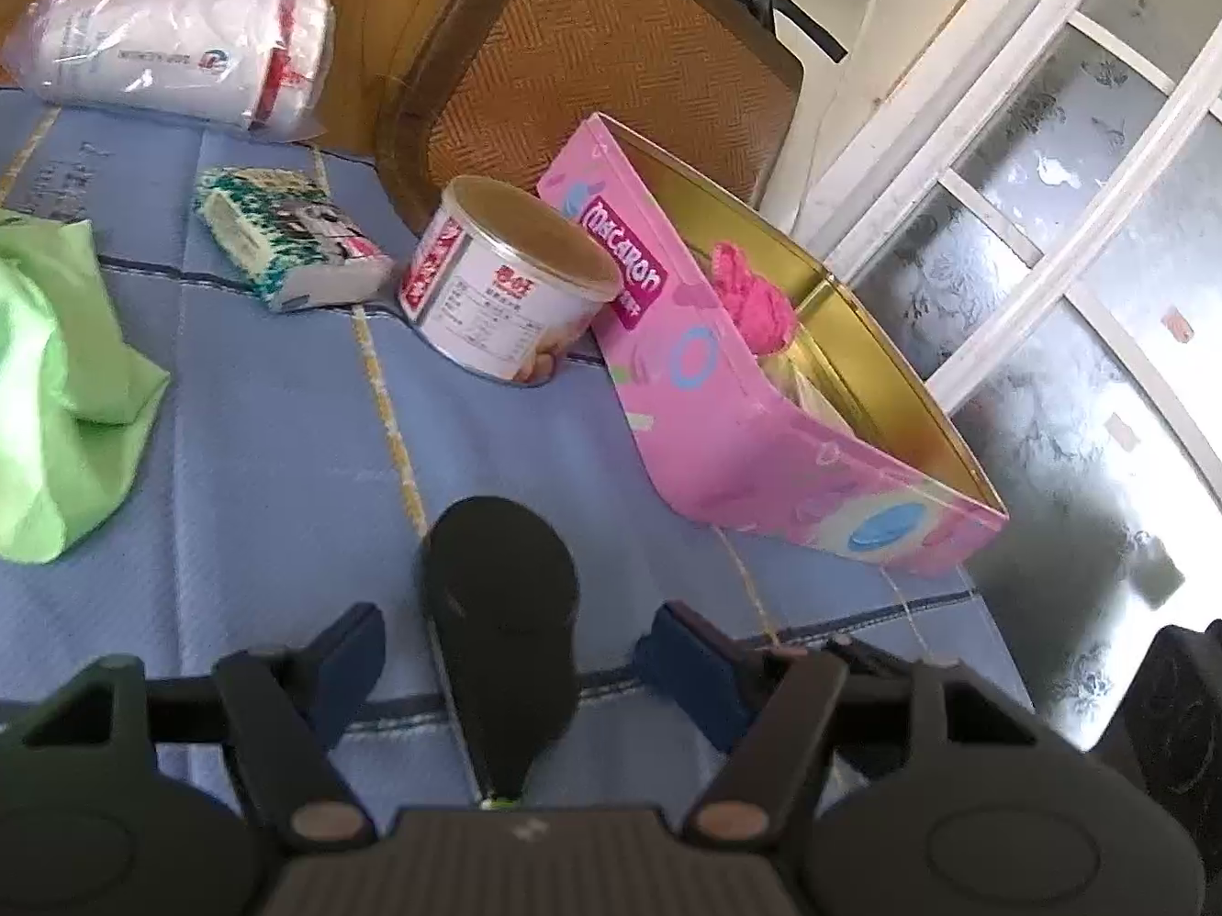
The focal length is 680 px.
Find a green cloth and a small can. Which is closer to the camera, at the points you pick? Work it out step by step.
Green cloth: pixel (45, 462), depth ≈ 12.8 cm
Small can: pixel (504, 284), depth ≈ 24.6 cm
Depths: 12.8 < 24.6
Closer to the camera: green cloth
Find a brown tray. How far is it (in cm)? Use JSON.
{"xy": [576, 15], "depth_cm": 39.1}
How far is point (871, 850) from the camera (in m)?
0.050
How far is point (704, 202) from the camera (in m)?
0.500
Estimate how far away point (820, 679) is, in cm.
8.5
